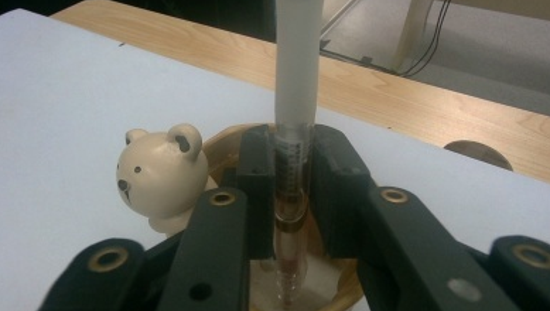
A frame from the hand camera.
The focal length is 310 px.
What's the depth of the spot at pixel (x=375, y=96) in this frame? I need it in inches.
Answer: 11.5 inches, roughly.
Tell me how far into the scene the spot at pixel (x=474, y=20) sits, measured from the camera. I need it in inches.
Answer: Somewhere near 70.7 inches.
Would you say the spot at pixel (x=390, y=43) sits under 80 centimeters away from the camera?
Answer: No.
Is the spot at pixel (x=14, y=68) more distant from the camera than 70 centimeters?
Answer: No.
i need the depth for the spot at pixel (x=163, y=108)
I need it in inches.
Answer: 10.0 inches or so.
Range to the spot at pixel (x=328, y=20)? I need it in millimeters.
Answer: Roughly 1726 millimeters.
